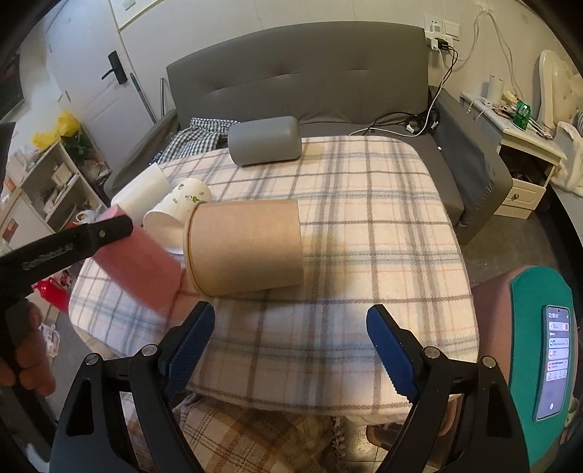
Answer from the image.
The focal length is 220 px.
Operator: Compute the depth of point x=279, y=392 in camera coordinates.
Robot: 6 inches
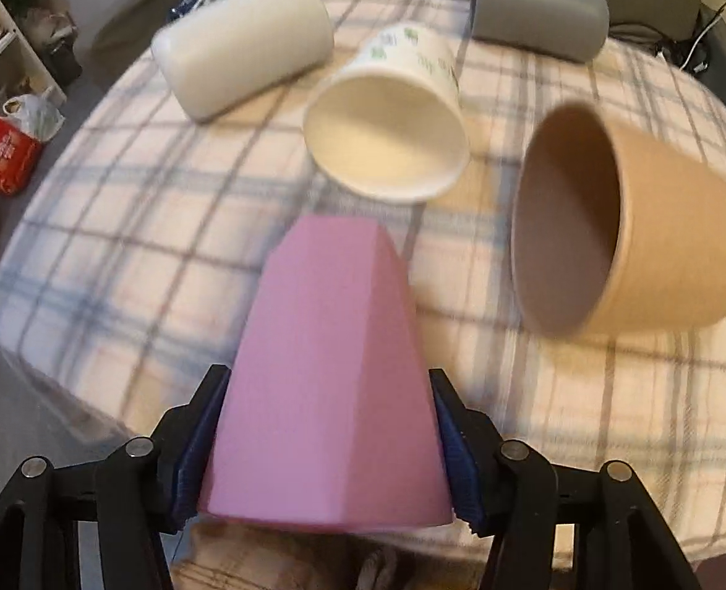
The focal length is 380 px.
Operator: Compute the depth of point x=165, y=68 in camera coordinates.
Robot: 7 inches
